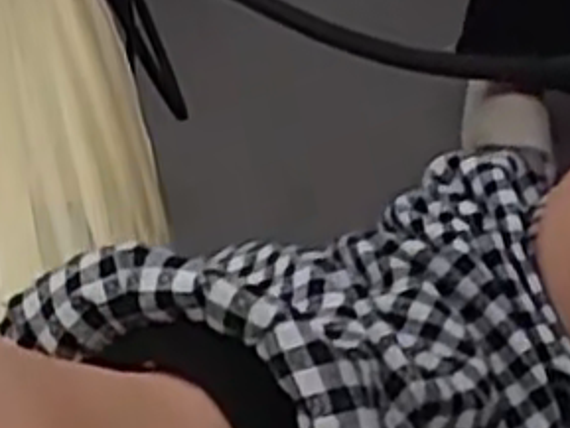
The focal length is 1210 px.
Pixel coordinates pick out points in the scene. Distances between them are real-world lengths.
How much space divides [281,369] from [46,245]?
145 millimetres

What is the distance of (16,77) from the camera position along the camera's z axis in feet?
1.360

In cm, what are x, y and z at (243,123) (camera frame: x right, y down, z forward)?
(-5.1, -10.9, 147.1)

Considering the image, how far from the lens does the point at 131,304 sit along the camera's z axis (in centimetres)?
26.1

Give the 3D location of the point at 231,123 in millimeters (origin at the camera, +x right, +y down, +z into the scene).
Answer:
(-64, -109, 1460)

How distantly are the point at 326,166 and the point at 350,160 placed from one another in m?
0.031

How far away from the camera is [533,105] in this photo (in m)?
1.648

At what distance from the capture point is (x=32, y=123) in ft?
1.295

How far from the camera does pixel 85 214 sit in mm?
378

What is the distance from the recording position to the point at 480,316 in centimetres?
35.2

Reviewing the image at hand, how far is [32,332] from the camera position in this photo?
27.6 centimetres

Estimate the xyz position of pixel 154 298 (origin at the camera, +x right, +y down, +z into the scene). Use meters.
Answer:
(-0.028, 0.018, 0.256)

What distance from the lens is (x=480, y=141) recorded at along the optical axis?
5.363ft

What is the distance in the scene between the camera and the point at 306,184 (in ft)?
5.217

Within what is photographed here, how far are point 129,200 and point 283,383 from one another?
0.527 ft
